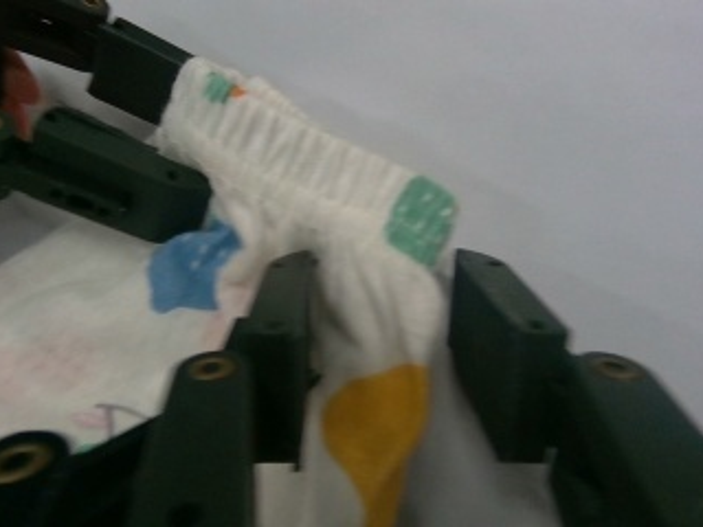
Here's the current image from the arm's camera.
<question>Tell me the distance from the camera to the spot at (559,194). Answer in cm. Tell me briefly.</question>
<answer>Somewhere near 11.8 centimetres.</answer>
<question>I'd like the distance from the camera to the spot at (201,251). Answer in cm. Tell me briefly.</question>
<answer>Roughly 10.0 centimetres.</answer>
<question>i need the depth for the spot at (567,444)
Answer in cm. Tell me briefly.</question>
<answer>It's roughly 6.7 centimetres from the lens.</answer>
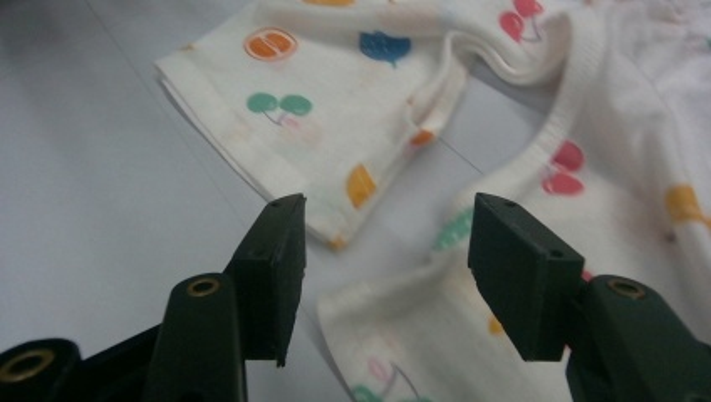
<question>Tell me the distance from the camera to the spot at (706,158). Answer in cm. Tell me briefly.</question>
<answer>Somewhere near 15.1 centimetres.</answer>
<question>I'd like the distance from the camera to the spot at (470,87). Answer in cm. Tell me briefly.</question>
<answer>Roughly 18.0 centimetres.</answer>
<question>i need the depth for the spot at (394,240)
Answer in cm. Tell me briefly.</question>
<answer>It's roughly 14.5 centimetres from the lens.</answer>
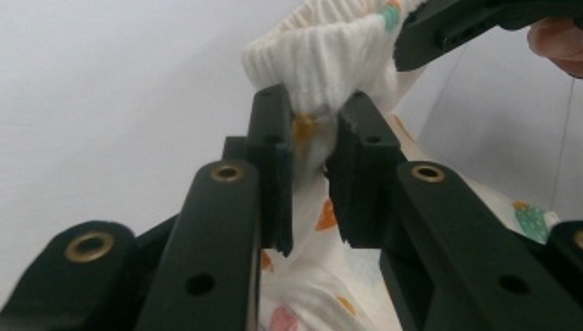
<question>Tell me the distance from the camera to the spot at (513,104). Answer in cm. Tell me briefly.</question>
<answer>Somewhere near 28.5 centimetres.</answer>
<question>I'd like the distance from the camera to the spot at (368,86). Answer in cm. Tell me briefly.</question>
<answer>Roughly 11.6 centimetres.</answer>
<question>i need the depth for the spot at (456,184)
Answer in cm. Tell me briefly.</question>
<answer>It's roughly 7.4 centimetres from the lens.</answer>
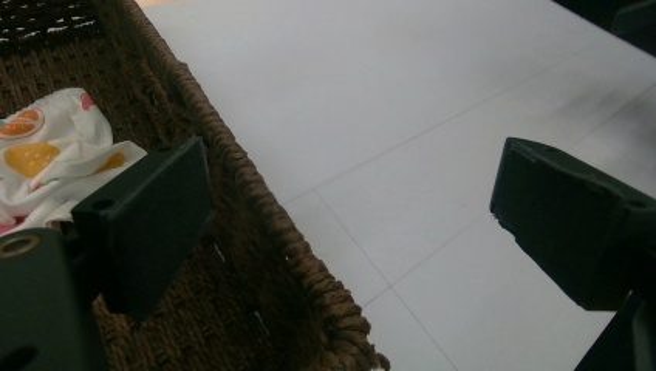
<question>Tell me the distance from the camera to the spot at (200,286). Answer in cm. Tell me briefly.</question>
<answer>Somewhere near 20.4 centimetres.</answer>
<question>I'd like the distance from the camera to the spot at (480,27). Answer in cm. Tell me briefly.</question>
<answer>Roughly 45.7 centimetres.</answer>
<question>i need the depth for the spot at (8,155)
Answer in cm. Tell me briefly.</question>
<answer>It's roughly 21.2 centimetres from the lens.</answer>
